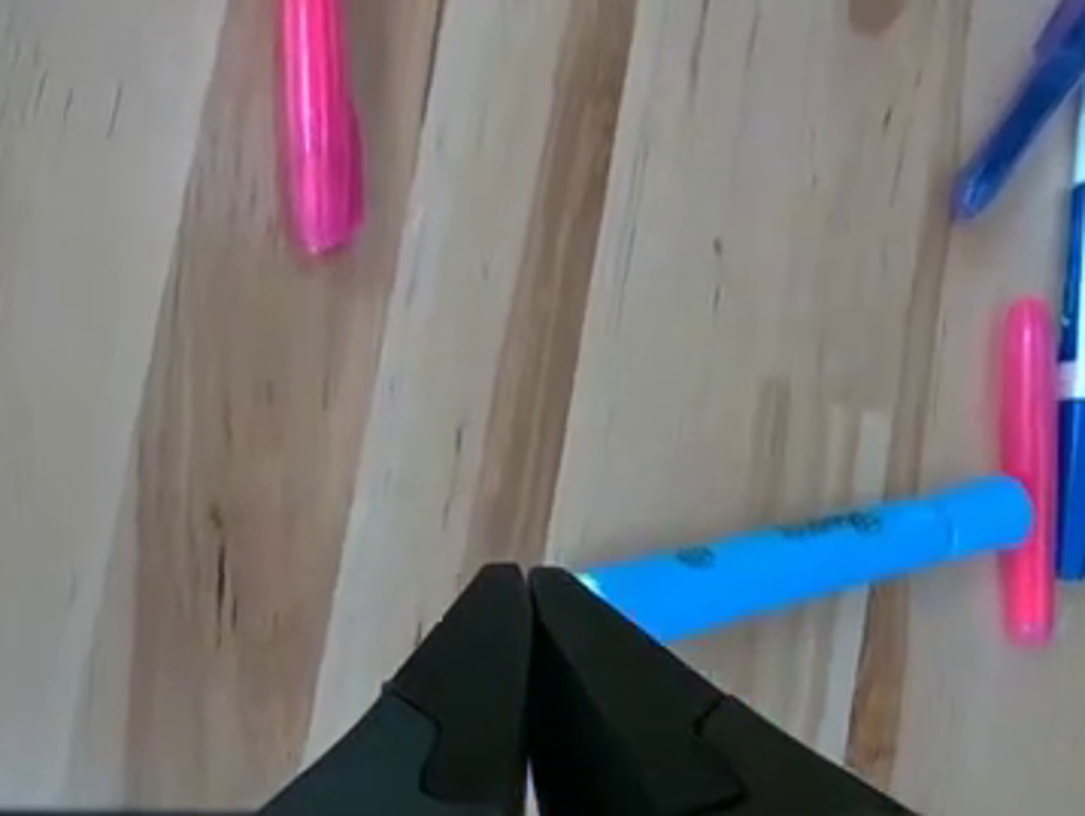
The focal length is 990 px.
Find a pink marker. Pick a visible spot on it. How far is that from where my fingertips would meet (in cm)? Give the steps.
Where the fingertips would meet: at (540, 620), depth ~ 11.0 cm
Pink marker: at (1031, 329), depth ~ 25.3 cm
Forward = object depth - fingertip depth = 25.3 - 11.0 = 14.3 cm
Right of the fingertips ~ 14.1 cm
Down from the fingertips ~ -5.0 cm
Total distance = sqrt(forward**2 + right**2 + down**2) = sqrt(14.3**2 + 14.1**2 + (-5.0)**2) = 20.7 cm
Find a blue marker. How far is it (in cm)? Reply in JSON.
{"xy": [695, 590], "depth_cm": 20.9}
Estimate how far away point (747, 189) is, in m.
0.23
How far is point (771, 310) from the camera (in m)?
0.23
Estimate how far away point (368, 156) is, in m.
0.20
